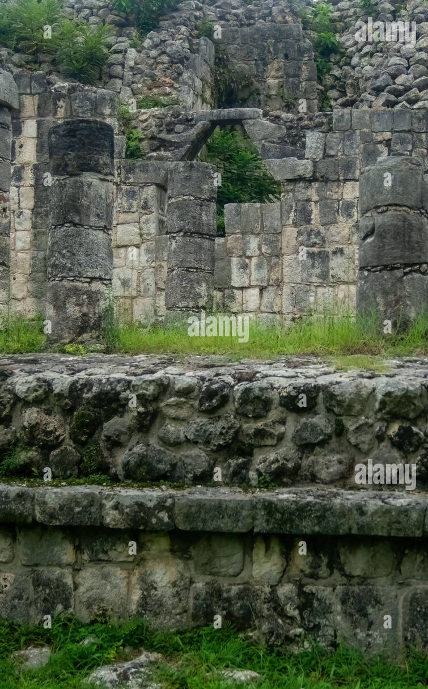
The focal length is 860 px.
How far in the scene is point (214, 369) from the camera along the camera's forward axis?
6377 millimetres

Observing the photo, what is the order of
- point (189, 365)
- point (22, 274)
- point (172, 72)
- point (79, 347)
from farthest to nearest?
point (172, 72), point (22, 274), point (79, 347), point (189, 365)

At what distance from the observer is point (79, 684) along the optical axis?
4.92 metres

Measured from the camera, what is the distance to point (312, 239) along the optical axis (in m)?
14.7

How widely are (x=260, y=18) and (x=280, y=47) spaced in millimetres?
1014

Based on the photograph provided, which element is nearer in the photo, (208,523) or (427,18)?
(208,523)

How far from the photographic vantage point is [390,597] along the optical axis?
5170mm

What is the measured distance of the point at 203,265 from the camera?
39.6ft

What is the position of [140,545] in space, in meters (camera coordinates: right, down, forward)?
(-0.47, 1.31, 5.60)

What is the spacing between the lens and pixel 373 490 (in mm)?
5513

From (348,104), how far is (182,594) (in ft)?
51.7

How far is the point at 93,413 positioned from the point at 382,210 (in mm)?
3443

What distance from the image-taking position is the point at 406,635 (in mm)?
5098

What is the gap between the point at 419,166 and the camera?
7.99 meters

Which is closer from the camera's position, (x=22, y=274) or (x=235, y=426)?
(x=235, y=426)

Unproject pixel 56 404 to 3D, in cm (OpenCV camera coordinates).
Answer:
(-114, 43, 625)

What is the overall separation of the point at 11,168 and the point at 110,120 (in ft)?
9.05

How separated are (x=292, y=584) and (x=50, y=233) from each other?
4.84 metres

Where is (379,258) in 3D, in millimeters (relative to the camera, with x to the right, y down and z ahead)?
(1490, -770, 7783)

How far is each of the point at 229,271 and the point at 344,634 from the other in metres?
10.1

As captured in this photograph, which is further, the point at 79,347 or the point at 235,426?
the point at 79,347

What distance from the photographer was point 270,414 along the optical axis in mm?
5900

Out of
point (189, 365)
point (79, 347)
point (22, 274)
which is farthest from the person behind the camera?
point (22, 274)
